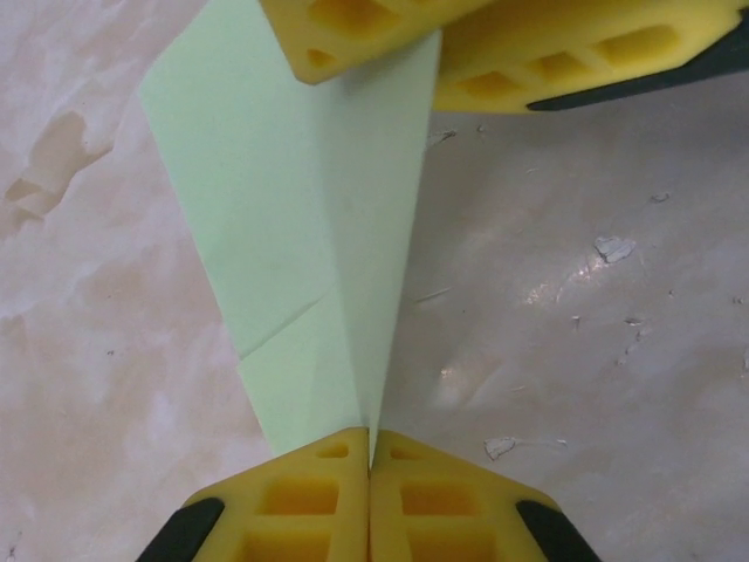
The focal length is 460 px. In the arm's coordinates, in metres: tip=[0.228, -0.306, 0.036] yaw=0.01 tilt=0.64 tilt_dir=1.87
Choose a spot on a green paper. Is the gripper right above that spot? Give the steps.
Green paper: at (293, 211)
Spot straight below the gripper: (391, 433)
Gap right in the picture ≈ -0.026 m
Gap up in the picture ≈ 0.059 m
Picture right, in the arm's axes = (cos(yaw), sin(yaw)) = (cos(0.01), sin(0.01)) = (1.000, 0.010)
Picture up, in the arm's axes = (-sin(yaw), cos(yaw)) = (-0.010, 1.000)
Move = gap right × picture right + gap up × picture up = -0.026 × (1.000, 0.010) + 0.059 × (-0.010, 1.000) = (-0.027, 0.059) m
Target = tip + move = (0.228, -0.306) + (-0.027, 0.059) = (0.201, -0.247) m
Distance to move = √((-0.027)² + 0.059²) = 0.065 m
Lined up (within 0.02 m)? 0.065 ≥ 0.02, so no
